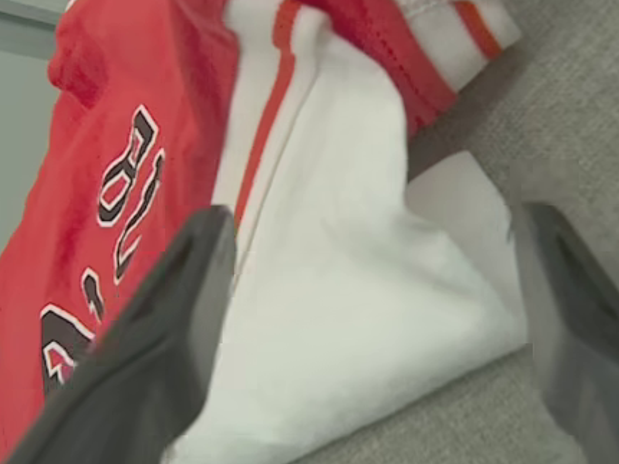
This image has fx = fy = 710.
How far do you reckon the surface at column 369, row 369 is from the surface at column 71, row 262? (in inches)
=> Roughly 8.1 inches
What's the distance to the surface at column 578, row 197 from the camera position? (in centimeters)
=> Roughly 12.6 centimeters
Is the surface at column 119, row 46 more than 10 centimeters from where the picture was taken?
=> Yep
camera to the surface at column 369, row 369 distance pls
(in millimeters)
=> Roughly 148 millimeters
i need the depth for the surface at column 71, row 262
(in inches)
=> Roughly 12.6 inches
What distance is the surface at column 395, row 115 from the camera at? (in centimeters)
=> Roughly 12.5 centimeters
